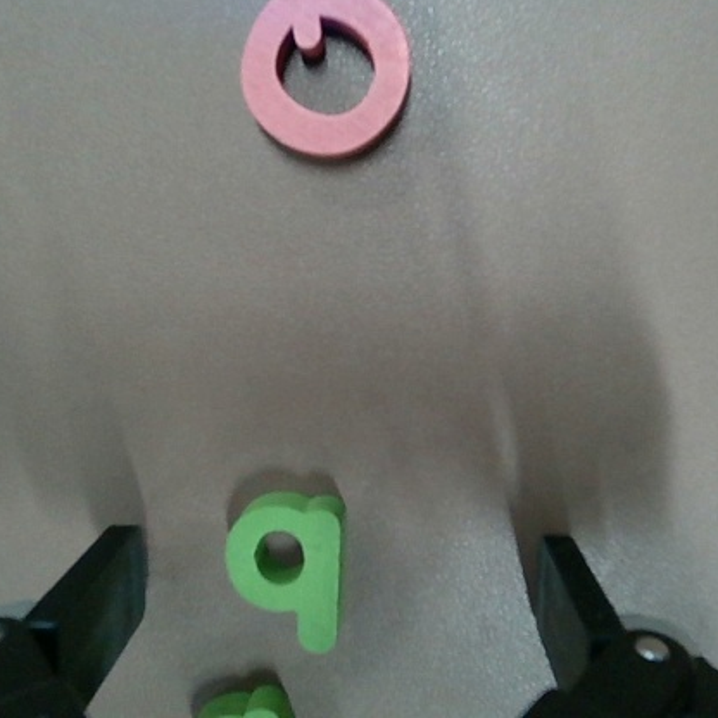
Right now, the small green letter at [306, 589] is 0.025 m from the gripper tips.
